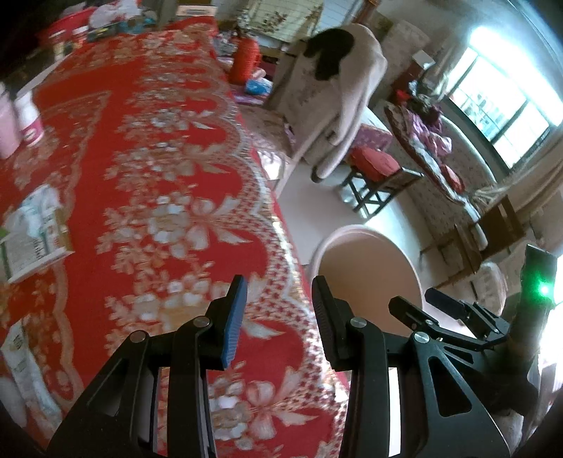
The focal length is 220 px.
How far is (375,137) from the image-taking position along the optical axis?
1.528 metres

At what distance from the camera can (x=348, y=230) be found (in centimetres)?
37.0

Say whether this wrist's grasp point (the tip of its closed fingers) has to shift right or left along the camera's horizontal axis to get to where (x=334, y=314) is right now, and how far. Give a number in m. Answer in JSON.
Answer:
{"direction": "right", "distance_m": 0.023}

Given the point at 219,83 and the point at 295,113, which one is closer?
the point at 219,83

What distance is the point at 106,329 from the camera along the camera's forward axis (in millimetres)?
139

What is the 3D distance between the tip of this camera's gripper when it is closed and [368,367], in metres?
0.082

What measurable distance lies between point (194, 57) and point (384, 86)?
3.069m

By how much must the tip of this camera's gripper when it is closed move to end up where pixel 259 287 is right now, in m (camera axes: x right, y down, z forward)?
(-0.019, 0.024, 0.086)

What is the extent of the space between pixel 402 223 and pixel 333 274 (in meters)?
1.535

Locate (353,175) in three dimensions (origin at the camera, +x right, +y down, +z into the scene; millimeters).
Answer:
(556, -408, 1516)

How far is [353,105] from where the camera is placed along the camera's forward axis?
0.543 metres

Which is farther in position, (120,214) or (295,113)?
(295,113)

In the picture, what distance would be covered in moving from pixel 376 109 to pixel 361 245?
2.512 meters

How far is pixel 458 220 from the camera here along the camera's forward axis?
149.9 cm

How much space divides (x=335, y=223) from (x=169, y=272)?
1280 millimetres

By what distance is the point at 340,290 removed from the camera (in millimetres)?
537

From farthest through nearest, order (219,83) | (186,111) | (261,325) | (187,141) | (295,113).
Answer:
1. (295,113)
2. (219,83)
3. (186,111)
4. (187,141)
5. (261,325)

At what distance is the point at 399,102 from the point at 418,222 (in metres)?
1.507

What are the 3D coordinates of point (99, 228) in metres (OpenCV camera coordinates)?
(-0.199, -0.003, 0.180)

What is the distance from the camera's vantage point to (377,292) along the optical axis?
450mm

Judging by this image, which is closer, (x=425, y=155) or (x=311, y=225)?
(x=311, y=225)

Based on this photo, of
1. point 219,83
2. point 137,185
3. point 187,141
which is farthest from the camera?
point 219,83

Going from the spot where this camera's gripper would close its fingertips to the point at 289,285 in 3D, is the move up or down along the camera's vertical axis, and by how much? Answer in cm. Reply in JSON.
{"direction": "down", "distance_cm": 2.4}

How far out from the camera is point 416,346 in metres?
0.061

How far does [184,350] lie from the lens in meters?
0.061

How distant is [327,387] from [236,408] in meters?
0.095

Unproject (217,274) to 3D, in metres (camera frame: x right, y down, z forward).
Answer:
(-0.061, 0.044, 0.209)
